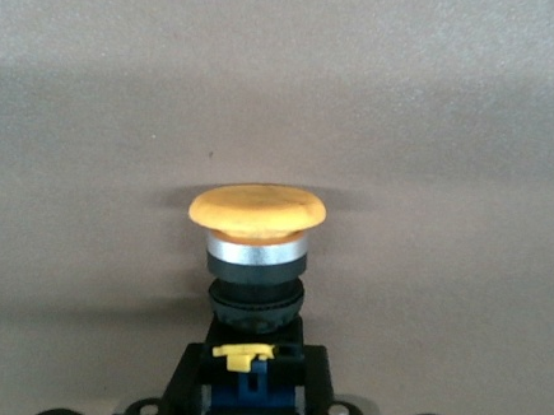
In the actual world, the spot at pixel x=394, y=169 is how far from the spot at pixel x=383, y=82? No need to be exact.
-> 1 inch
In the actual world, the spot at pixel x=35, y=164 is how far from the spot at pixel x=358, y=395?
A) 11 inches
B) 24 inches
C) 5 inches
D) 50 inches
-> C
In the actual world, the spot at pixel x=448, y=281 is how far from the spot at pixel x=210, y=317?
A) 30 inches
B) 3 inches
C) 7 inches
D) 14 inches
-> B
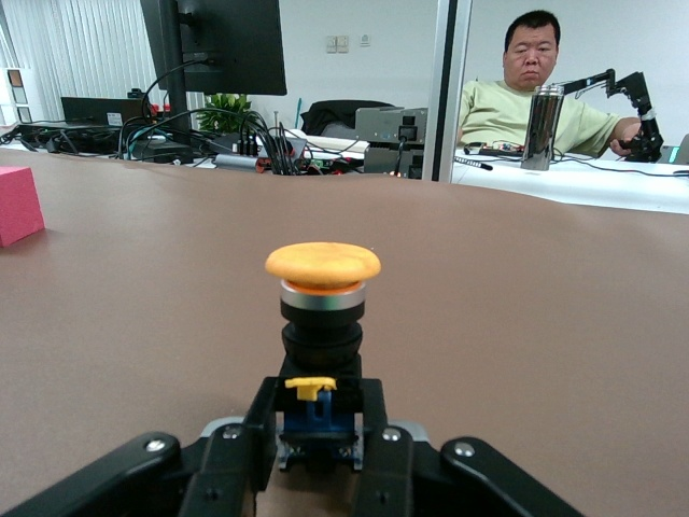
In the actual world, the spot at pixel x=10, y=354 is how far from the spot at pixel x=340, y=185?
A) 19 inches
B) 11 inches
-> A
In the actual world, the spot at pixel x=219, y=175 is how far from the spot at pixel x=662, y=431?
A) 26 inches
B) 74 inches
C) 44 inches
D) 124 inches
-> A
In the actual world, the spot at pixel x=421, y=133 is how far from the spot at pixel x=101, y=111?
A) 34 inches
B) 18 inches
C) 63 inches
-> A
